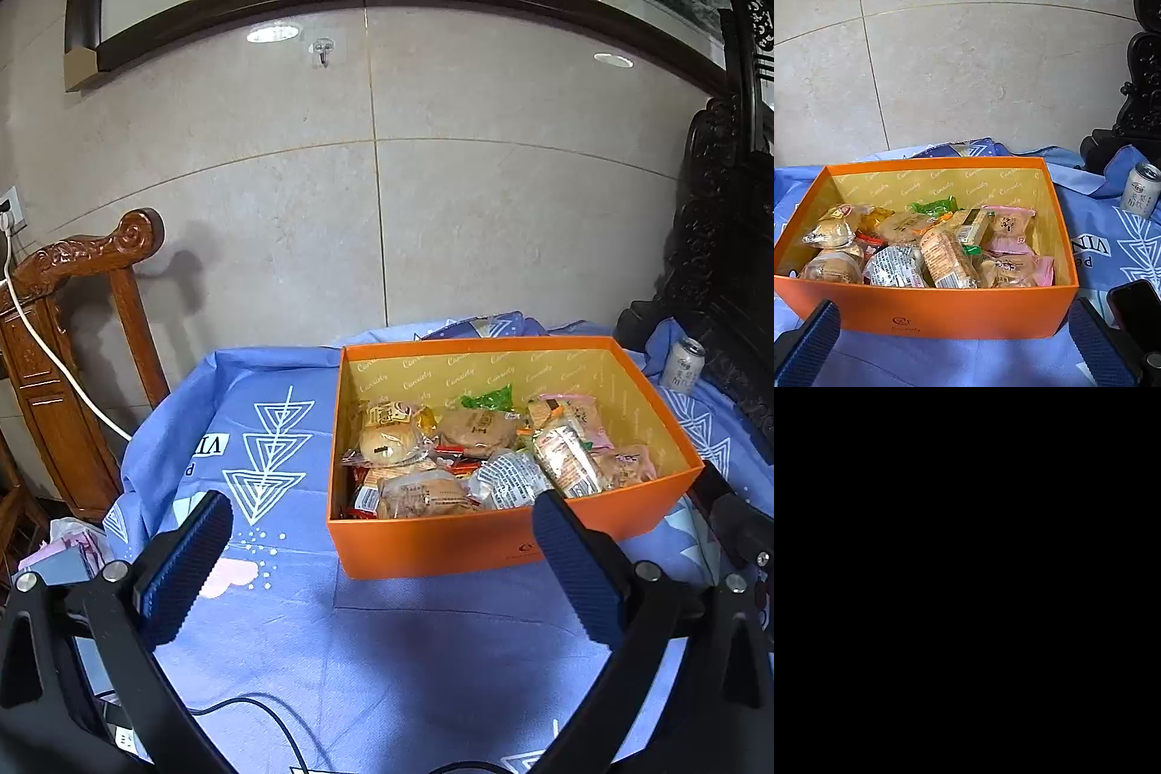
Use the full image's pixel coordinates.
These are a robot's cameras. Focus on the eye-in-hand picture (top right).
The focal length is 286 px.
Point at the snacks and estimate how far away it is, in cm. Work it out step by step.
Position in the image: (926, 248)
Edges: (928, 271), (963, 251)
Apparent span = sqrt((963 - 928)^2 + (271 - 251)^2) = 40 px
True span: about 4.3 cm
Depth = focal length * true span / apparent span = 286 * 4.3 / 40 = 30.7 cm
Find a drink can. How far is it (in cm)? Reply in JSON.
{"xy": [1141, 190], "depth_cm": 40.0}
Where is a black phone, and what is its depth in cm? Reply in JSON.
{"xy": [1146, 317], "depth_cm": 30.3}
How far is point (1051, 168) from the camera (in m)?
0.513
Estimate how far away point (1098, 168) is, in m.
0.473
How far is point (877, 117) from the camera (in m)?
0.529
